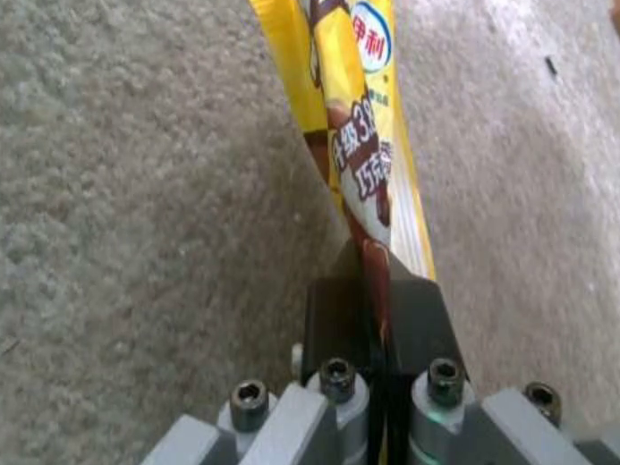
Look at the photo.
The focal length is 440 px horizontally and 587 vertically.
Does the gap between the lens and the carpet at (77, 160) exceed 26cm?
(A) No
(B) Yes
A
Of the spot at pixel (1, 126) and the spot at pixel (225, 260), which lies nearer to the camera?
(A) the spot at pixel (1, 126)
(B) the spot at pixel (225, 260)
A
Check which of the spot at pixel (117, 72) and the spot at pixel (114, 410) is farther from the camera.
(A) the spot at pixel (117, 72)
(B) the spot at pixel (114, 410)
A
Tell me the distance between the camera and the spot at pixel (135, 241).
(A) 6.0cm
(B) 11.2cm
B
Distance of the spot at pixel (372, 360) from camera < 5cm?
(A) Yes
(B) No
B
